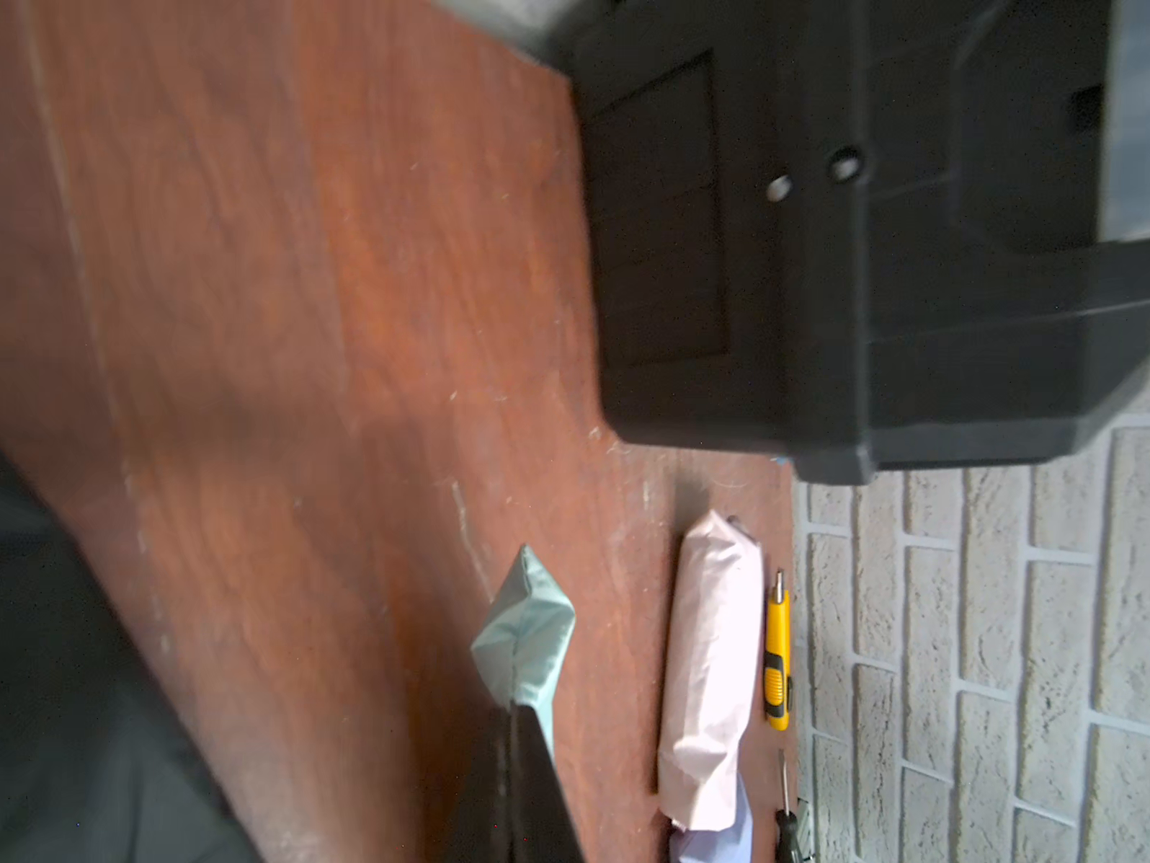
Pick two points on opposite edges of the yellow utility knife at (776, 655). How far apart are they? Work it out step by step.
True size ≈ 15.1 cm
Endpoints: (776, 729), (778, 570)
Size in pixels = sqrt((778 - 776)^2 + (729 - 570)^2) = 159 px
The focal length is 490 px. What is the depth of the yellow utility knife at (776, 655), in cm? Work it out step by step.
Depth = focal length * true size / size in pixels = 490 * 15.1 / 159 = 46.5 cm
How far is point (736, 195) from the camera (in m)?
0.181
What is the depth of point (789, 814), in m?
0.532
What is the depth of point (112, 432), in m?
0.106
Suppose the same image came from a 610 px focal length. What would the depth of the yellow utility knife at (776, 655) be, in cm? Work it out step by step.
Depth = focal length * true size / size in pixels = 610 * 15.1 / 159 = 57.9 cm
